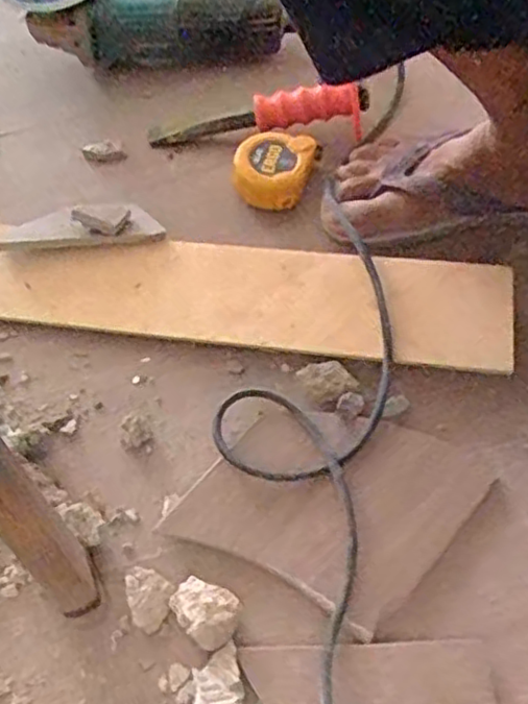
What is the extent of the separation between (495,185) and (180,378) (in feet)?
0.942

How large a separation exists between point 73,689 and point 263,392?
0.748ft

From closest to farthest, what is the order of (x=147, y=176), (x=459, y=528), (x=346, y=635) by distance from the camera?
(x=346, y=635)
(x=459, y=528)
(x=147, y=176)

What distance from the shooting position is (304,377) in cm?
51.0

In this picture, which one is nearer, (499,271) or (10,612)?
(10,612)

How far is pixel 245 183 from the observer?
0.589 meters

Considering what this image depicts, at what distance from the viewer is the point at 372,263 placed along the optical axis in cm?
55.6

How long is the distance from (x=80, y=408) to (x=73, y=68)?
381 millimetres

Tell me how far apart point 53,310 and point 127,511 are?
174mm

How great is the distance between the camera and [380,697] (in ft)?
1.319

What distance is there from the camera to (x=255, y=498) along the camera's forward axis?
18.38 inches

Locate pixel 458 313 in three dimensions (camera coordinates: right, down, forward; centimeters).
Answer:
(14.5, -2.8, 53.8)

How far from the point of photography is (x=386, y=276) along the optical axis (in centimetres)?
55.3

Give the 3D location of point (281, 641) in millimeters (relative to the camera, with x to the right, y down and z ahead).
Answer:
(10, 175, 418)

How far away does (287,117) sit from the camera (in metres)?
0.643

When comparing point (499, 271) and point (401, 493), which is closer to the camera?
point (401, 493)

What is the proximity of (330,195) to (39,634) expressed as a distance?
40.6 cm

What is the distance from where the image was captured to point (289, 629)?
422mm

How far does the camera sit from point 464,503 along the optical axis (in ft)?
1.548

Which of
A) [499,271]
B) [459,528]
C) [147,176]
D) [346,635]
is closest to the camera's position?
[346,635]

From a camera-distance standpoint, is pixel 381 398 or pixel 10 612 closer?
pixel 10 612

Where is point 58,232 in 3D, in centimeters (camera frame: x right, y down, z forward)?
(-16.5, -9.6, 56.1)

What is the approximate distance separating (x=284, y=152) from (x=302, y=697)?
420 mm
